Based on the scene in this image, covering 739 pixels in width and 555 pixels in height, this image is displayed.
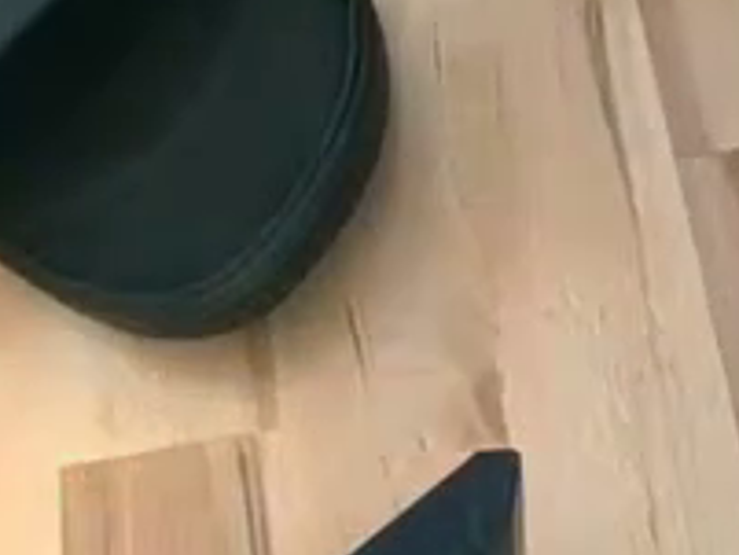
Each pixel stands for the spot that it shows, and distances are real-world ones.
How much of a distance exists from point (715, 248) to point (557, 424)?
0.050m

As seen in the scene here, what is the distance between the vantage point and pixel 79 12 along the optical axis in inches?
9.85

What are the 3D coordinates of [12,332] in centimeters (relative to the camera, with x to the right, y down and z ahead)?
(-7.2, 1.2, 26.4)

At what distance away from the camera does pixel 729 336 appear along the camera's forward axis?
23.3 cm

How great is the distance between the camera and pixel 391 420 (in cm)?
24.0

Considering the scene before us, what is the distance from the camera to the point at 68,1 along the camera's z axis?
243 millimetres

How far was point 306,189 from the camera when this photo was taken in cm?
23.6

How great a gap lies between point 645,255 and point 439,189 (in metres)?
0.046

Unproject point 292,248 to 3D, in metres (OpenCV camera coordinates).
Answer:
(-0.013, -0.006, 0.234)

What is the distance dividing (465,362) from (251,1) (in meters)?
0.087

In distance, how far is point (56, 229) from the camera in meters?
0.247

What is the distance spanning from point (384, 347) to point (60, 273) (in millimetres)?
64

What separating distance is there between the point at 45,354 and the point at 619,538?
4.85 inches

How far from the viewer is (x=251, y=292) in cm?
23.4

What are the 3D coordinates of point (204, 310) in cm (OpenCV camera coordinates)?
(-3.0, 0.6, 23.6)

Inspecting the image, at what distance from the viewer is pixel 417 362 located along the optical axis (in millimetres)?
244

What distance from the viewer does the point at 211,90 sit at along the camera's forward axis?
0.824 feet

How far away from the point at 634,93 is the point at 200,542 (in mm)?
130
